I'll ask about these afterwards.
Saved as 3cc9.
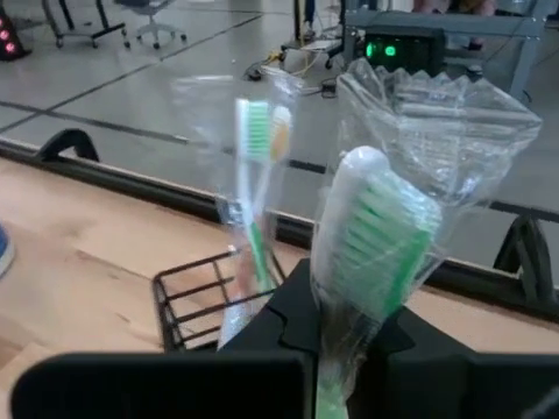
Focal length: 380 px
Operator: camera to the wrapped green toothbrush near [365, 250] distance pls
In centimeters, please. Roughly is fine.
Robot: 7 centimetres
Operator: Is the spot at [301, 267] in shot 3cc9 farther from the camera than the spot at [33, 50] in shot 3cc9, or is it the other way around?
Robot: the spot at [33, 50] in shot 3cc9
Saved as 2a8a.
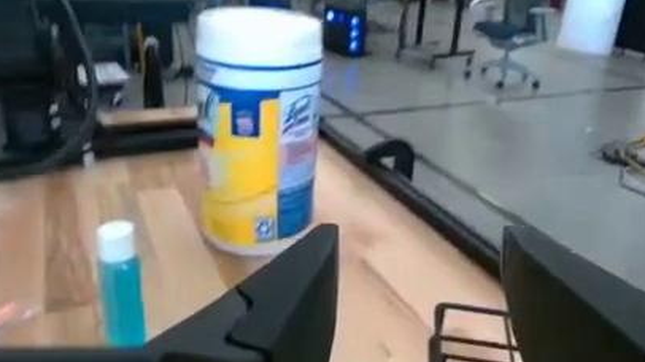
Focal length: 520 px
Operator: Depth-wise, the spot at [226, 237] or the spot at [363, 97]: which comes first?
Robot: the spot at [226, 237]
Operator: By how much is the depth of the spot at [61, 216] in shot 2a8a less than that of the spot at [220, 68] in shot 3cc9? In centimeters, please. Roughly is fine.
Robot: 297 centimetres
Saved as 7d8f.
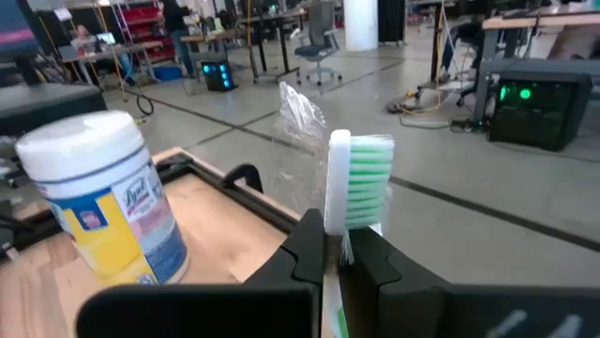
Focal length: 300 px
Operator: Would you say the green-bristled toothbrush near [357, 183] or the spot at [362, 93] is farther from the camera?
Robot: the spot at [362, 93]
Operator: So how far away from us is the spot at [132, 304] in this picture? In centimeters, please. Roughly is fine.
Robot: 4 centimetres
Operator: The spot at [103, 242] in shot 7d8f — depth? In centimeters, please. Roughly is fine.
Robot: 32 centimetres
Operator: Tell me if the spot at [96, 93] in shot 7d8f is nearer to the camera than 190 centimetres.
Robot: yes
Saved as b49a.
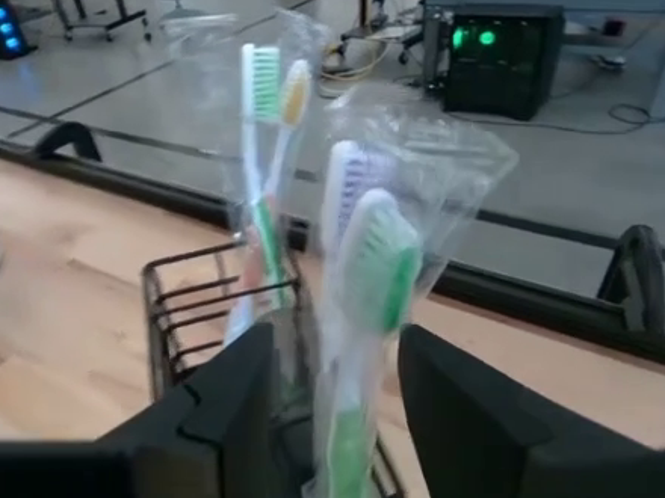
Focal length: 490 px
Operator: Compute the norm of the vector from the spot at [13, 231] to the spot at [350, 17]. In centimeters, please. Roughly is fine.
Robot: 410 centimetres
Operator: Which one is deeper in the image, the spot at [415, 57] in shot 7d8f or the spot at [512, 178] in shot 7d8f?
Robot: the spot at [415, 57] in shot 7d8f
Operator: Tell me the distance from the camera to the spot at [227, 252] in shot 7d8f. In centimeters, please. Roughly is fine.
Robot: 43 centimetres
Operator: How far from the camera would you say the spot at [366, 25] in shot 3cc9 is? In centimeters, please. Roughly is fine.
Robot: 267 centimetres
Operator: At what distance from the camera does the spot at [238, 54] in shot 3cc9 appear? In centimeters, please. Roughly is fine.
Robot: 383 centimetres
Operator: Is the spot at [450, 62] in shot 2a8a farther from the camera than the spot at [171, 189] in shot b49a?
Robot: yes
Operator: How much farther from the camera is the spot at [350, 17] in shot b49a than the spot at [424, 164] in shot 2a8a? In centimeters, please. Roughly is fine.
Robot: 119 centimetres
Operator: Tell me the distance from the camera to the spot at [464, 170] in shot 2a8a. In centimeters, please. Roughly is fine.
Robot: 283 centimetres
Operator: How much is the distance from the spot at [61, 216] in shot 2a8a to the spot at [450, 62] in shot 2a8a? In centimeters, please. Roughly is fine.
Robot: 505 centimetres
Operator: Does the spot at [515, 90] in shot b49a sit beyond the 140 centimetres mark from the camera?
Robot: yes
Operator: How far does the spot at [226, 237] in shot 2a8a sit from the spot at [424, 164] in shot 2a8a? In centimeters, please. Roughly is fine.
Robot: 250 centimetres
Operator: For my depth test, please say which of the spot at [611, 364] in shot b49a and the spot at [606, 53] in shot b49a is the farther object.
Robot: the spot at [606, 53] in shot b49a
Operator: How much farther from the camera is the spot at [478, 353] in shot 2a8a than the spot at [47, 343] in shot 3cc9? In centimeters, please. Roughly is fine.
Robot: 8 centimetres
